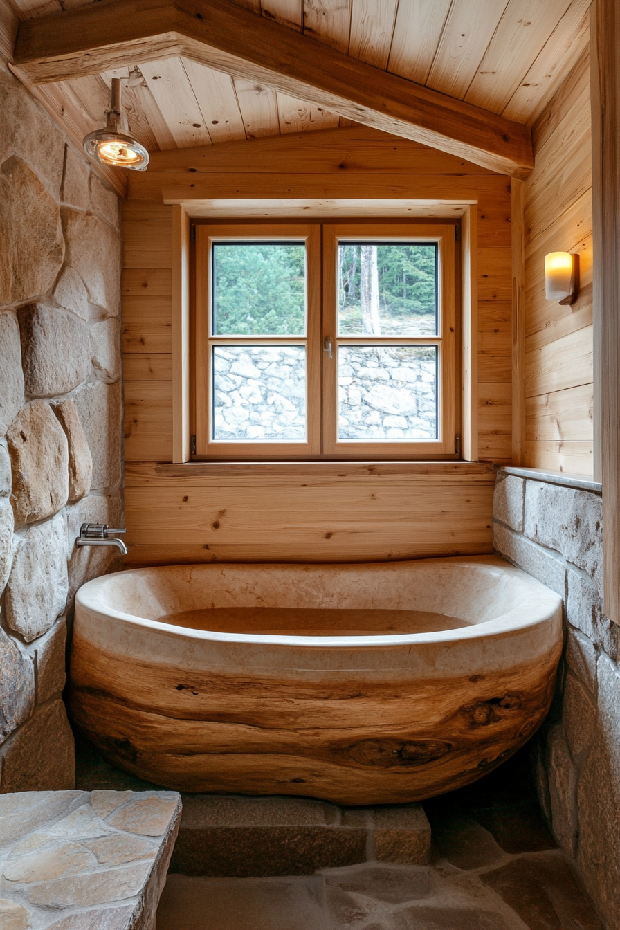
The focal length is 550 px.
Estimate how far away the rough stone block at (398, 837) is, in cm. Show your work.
Opposite edges: (403, 805), (403, 864)
Real size ≈ 14.7 cm
Size in the image = 864 - 805 = 59 px
Distance = focal length · real size / size in the image = 550 · 14.7 / 59 = 137.0 cm
